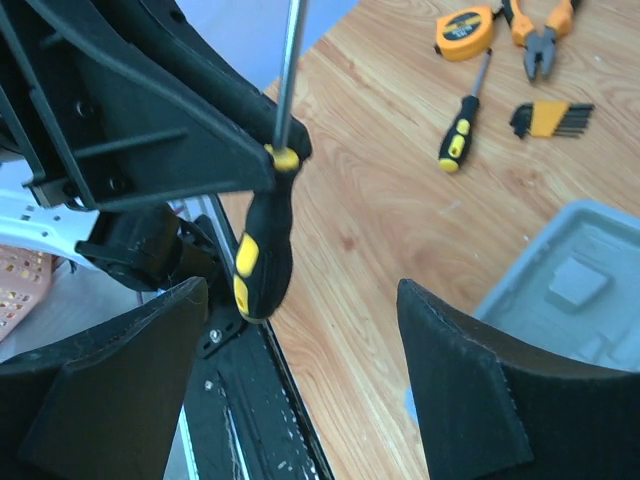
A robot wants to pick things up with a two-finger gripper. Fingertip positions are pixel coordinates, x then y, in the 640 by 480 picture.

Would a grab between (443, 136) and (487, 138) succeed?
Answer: Yes

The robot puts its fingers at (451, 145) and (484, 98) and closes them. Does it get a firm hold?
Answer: No

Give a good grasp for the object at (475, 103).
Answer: [[442, 176], [482, 100]]

